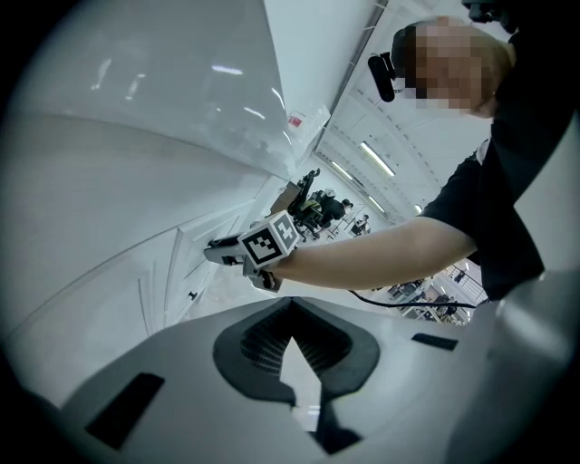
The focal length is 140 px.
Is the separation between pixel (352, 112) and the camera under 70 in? No
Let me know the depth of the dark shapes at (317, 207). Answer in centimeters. 233.8 cm
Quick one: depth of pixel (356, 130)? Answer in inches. 118.8 in
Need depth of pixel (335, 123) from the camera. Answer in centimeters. 338.1 cm
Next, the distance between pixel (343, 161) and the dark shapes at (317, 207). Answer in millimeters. 3969 mm
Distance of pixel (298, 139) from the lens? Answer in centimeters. 80.5 cm
